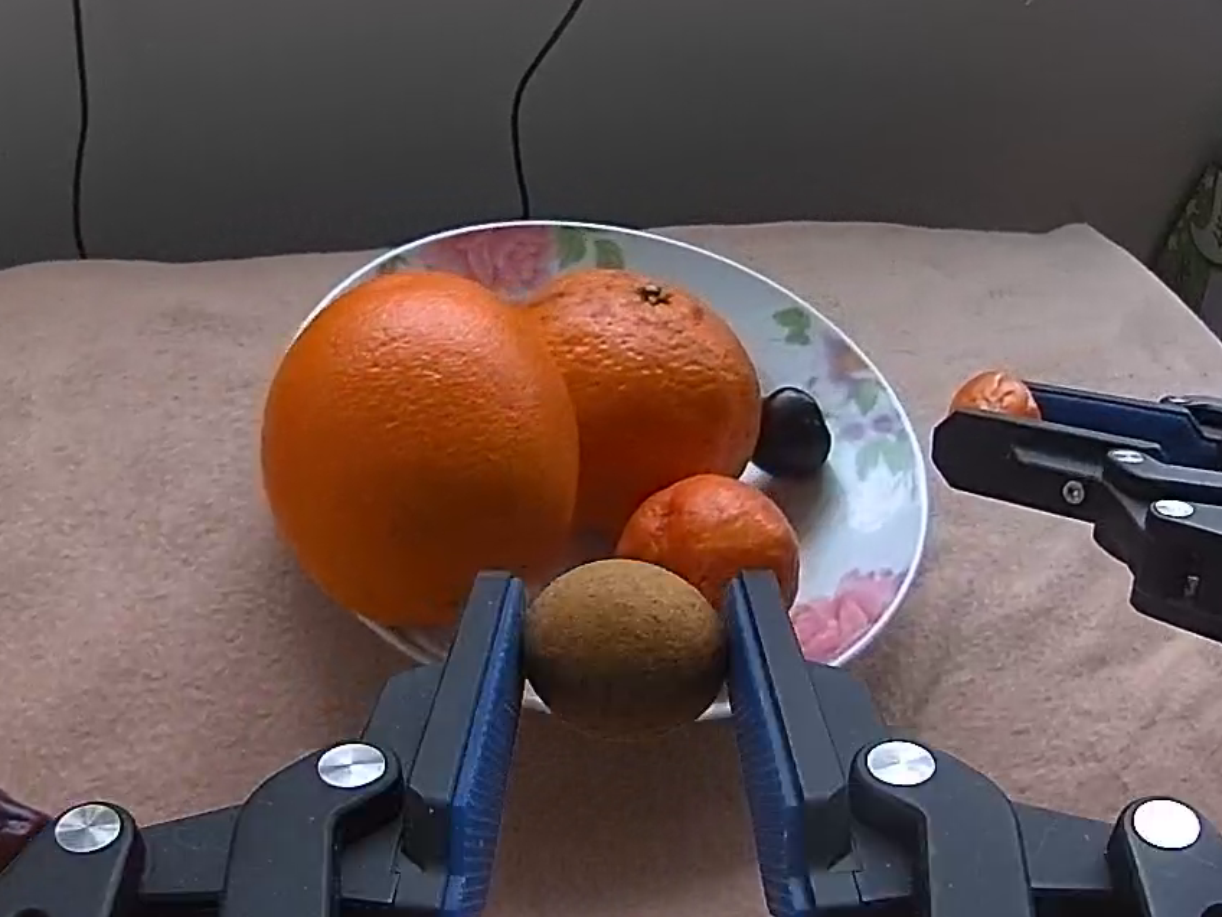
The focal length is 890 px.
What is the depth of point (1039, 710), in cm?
22.0
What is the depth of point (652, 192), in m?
0.524
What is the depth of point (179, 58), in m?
0.364
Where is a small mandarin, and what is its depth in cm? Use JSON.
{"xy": [712, 539], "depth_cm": 18.0}
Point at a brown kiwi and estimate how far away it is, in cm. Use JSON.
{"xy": [626, 645], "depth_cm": 10.5}
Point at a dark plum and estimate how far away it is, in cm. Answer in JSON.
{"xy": [796, 431], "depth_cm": 24.1}
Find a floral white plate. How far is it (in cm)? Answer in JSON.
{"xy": [868, 508], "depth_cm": 23.8}
